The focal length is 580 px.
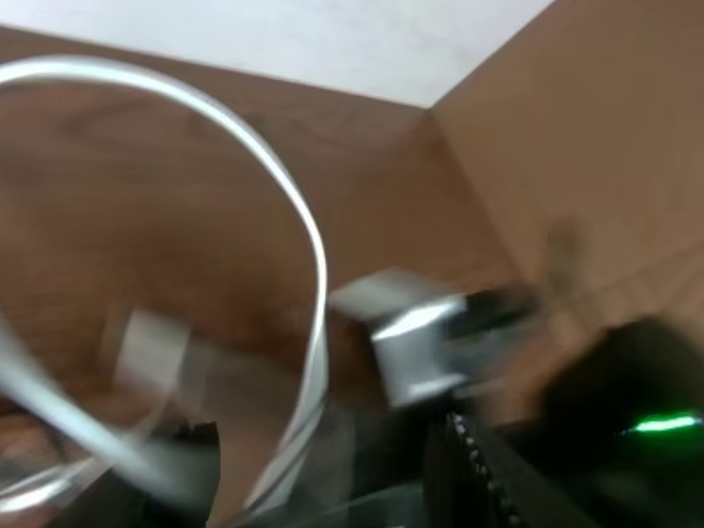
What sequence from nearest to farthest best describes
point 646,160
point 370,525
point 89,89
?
point 370,525 < point 89,89 < point 646,160

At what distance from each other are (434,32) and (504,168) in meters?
0.263

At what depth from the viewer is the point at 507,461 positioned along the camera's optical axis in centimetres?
7.9

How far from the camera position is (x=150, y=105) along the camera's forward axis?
0.551 metres

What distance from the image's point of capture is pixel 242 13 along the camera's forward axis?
595 mm

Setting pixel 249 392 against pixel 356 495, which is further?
pixel 249 392

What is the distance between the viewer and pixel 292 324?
546mm

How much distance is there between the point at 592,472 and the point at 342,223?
18.66 inches

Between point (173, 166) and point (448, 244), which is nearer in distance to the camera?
point (173, 166)

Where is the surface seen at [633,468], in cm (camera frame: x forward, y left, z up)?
(23.1, -10.9, -7.9)

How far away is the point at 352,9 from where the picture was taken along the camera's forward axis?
674 mm

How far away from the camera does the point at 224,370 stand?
467 mm

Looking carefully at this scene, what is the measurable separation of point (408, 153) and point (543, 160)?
0.718ft

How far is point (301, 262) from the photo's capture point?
59.7 cm

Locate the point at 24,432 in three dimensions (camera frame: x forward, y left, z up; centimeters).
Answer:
(34.3, 19.9, -10.3)

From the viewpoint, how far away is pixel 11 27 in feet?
1.560

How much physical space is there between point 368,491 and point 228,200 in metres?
0.413

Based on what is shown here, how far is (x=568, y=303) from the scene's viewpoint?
3.046 feet

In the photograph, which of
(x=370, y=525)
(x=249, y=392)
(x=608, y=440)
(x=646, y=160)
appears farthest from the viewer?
(x=646, y=160)

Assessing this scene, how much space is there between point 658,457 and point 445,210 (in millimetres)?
678

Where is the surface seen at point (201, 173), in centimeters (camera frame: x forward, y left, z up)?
(55.6, 14.7, 8.9)

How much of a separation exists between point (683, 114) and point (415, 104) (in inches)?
15.72

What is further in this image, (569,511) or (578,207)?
(578,207)
